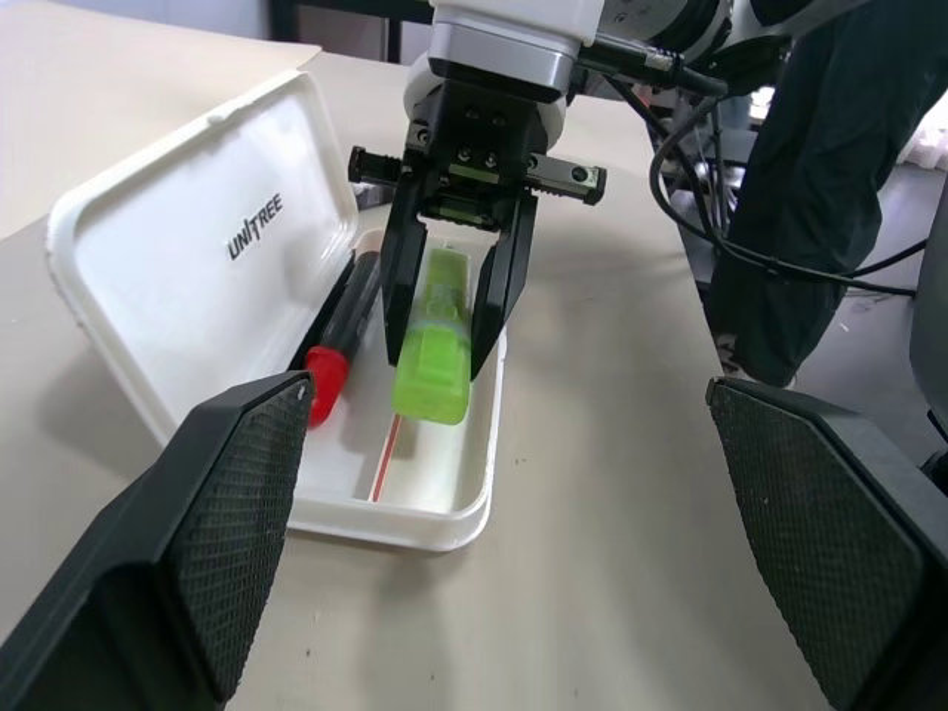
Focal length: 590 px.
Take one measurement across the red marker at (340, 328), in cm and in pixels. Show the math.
Actual span ≈ 1.5 cm
Opposite edges: (327, 323), (361, 336)
Span in the image = √((361 − 327)² + (336 − 323)²) = 36 px
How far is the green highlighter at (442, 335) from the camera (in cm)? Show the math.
Actual span ≈ 2.2 cm
Opposite edges: (406, 330), (469, 339)
Span in the image = √((469 − 406)² + (339 − 330)²) = 64 px
Depth = focal length × actual span / span in the image = 590 × 2.2 / 64 = 20.3 cm
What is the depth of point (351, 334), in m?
0.235
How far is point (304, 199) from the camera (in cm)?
26.2
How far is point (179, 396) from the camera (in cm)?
16.5
